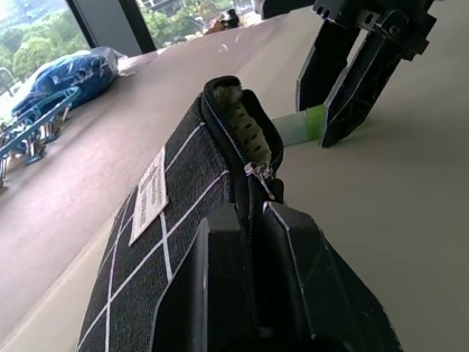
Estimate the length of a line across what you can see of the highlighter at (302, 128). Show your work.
Real size ≈ 2.0 cm
Edges: (297, 112), (306, 141)
Apparent size = √((306 − 297)² + (141 − 112)²) = 30 px
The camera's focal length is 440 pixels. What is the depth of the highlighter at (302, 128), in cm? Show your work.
Depth = focal length × real size ÷ apparent size = 440 × 2.0 ÷ 30 = 29.3 cm
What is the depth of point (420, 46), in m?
0.248
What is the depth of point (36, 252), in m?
0.331
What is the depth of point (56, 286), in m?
0.282
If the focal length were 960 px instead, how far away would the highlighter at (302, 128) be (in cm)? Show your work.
Depth = focal length × real size ÷ apparent size = 960 × 2.0 ÷ 30 = 64.0 cm
